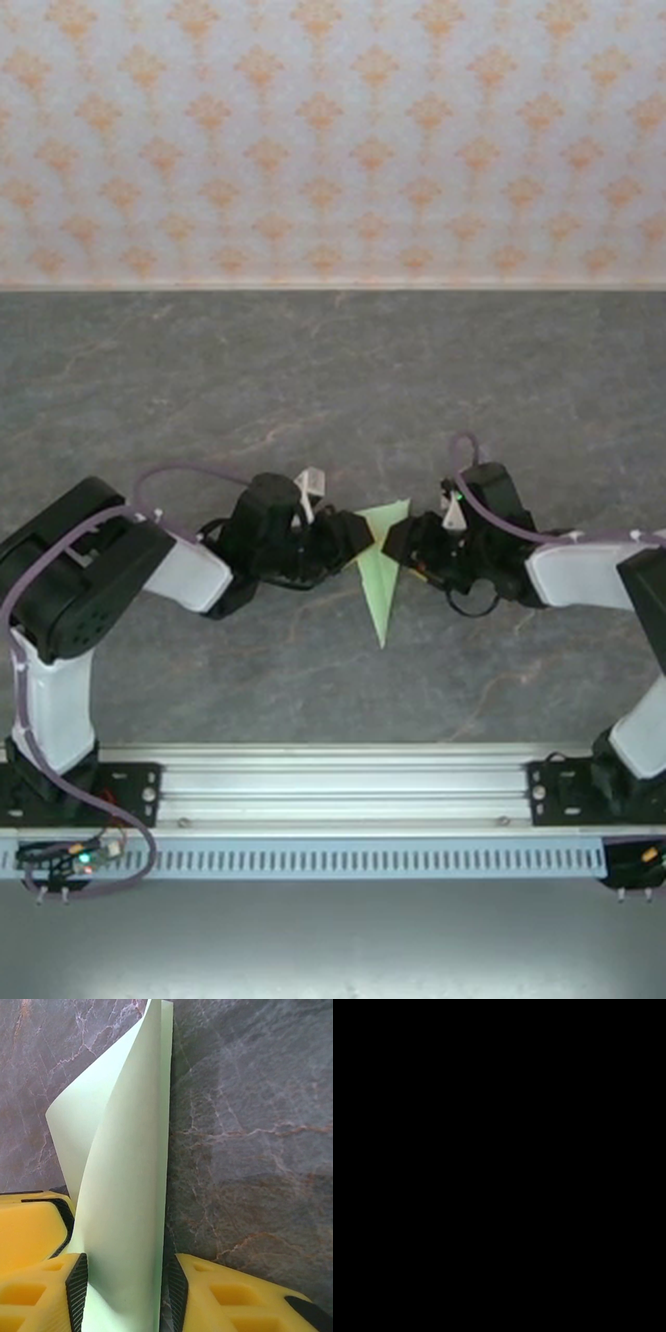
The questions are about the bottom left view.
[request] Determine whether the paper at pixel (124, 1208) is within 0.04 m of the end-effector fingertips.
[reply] yes
